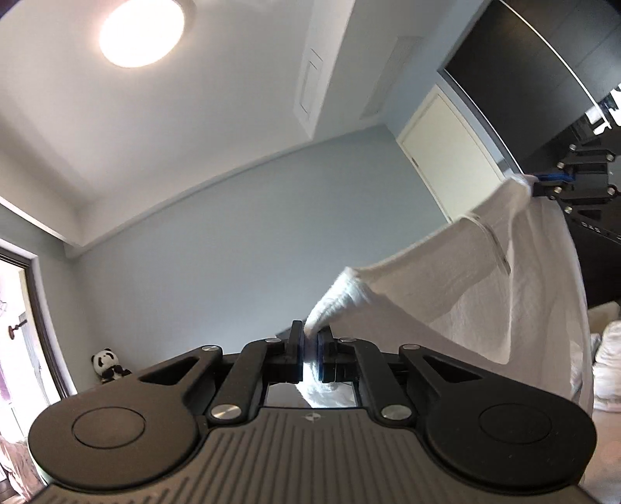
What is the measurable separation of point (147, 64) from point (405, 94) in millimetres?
2020

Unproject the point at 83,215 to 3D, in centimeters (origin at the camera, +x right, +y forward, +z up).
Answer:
(-197.0, 188.3, 36.0)

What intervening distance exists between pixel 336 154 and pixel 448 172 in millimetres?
997

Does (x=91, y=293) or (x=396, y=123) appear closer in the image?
(x=91, y=293)

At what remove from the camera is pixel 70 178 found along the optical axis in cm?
147.0

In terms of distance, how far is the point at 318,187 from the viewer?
235.2cm

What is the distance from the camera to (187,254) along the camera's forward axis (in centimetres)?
208.1

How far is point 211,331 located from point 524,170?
8.217 ft

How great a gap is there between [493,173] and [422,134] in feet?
2.46

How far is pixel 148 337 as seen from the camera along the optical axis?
1.88m

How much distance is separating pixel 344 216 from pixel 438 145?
1.01 meters

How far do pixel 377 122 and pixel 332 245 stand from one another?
1348 millimetres

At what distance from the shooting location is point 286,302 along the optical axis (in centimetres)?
209.5

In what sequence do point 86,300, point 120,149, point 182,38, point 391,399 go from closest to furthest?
point 391,399 < point 182,38 < point 120,149 < point 86,300

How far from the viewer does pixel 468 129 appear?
174.9cm

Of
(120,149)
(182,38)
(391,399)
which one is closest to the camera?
(391,399)

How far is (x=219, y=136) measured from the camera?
205.4cm

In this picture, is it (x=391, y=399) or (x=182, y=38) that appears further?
(x=182, y=38)

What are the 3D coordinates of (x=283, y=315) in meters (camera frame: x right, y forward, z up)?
(-0.211, 2.071, -0.424)

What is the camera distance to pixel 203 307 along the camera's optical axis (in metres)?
2.00

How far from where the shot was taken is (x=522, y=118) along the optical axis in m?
1.34

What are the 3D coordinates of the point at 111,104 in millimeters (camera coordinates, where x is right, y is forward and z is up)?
(-1175, 1200, 895)

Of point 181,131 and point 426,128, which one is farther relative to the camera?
point 426,128
